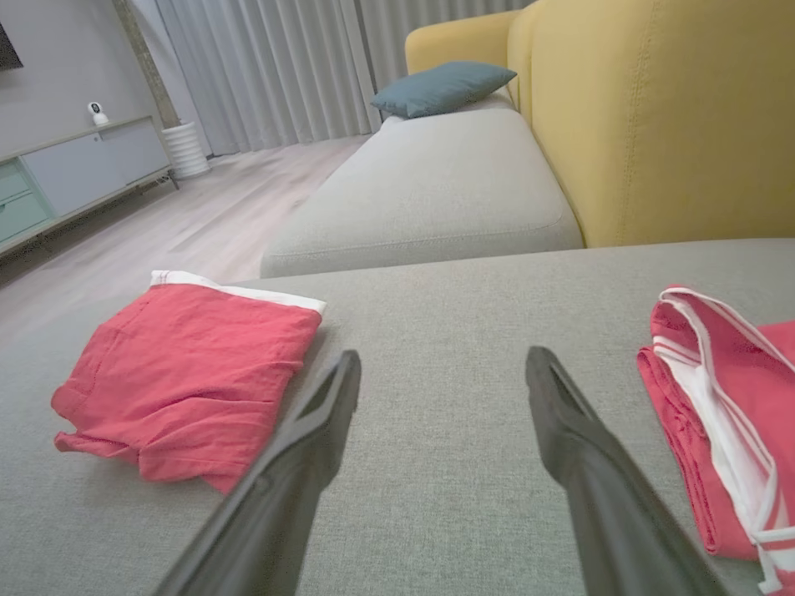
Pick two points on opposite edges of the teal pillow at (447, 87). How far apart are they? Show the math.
Real size ≈ 51.8 cm
Endpoints: (382, 109), (505, 68)
Apparent size = √((505 − 382)² + (109 − 68)²) = 130 px
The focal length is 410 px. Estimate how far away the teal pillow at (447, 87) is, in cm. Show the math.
Distance = focal length × real size ÷ apparent size = 410 × 51.8 ÷ 130 = 163.4 cm
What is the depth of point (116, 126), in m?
2.38
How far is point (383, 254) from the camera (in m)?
0.66
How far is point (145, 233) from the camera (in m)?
2.10
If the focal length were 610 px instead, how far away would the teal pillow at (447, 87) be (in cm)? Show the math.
Distance = focal length × real size ÷ apparent size = 610 × 51.8 ÷ 130 = 243.1 cm
